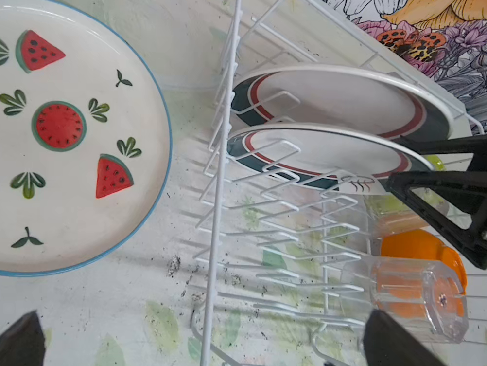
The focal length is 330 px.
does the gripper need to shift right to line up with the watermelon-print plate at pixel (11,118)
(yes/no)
no
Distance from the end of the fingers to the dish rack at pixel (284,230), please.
roughly 11.9 in
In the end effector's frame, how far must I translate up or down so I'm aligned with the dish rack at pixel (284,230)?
down 6.5 in
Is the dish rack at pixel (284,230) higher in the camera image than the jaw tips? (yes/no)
yes
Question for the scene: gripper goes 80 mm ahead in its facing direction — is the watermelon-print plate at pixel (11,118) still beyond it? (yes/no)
yes
